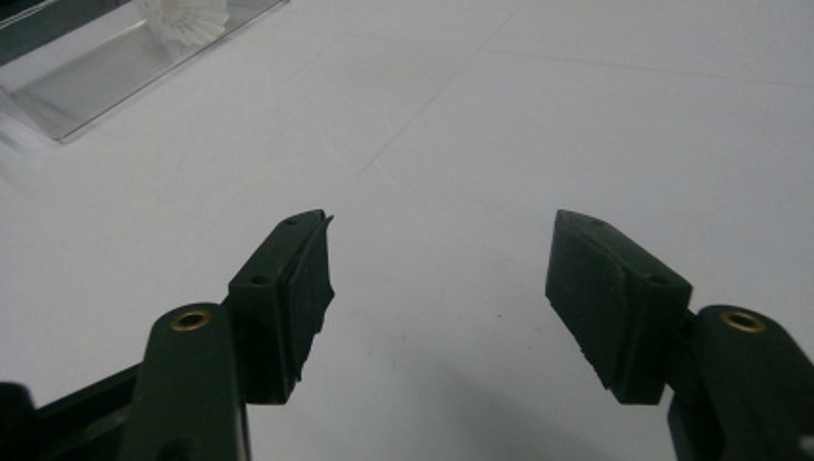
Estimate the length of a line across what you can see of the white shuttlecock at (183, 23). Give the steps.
Physical span ≈ 6.4 cm
Edges: (148, 23), (223, 23)
Apparent span = 223 − 148 = 75 px
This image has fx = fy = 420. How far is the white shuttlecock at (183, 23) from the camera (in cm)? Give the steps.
Distance from the camera = focal length × physical span / apparent span = 420 × 6.4 / 75 = 35.8 cm
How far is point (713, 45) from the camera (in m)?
0.234
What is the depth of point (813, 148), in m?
0.173
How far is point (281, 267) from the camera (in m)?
0.077
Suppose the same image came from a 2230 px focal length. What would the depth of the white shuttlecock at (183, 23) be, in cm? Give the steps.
Distance from the camera = focal length × physical span / apparent span = 2230 × 6.4 / 75 = 190.3 cm
